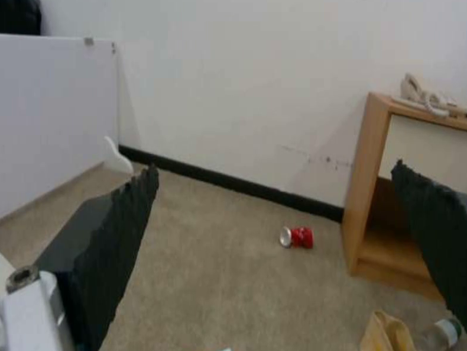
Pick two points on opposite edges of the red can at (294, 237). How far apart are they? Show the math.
Actual span ~ 12.2 cm
Endpoints: (279, 237), (313, 237)
Span in the image = 313 - 279 = 34 px
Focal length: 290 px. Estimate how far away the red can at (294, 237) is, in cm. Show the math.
Distance = focal length * actual span / span in the image = 290 * 12.2 / 34 = 104.1 cm
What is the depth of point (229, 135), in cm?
126.8
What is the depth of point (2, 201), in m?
0.85
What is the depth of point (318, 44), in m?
1.11
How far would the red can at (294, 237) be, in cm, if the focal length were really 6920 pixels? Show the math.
Distance = focal length * actual span / span in the image = 6920 * 12.2 / 34 = 2483.1 cm
